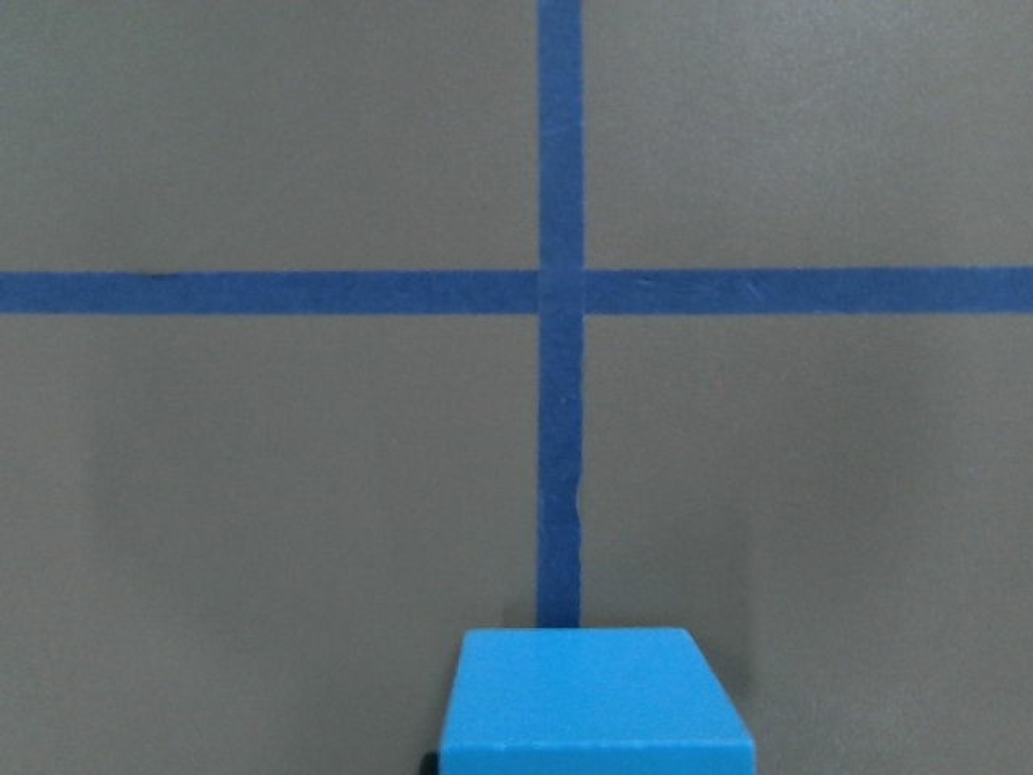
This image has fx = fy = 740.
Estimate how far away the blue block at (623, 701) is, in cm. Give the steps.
True span ≈ 4.5 cm
Edge pixels: (451, 701), (730, 701)
Span in the image = 730 − 451 = 279 px
Distance from the camera = focal length × true span ÷ span in the image = 740 × 4.5 ÷ 279 = 11.9 cm
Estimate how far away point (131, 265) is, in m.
0.18
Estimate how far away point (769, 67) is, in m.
0.16
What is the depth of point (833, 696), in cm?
16.3
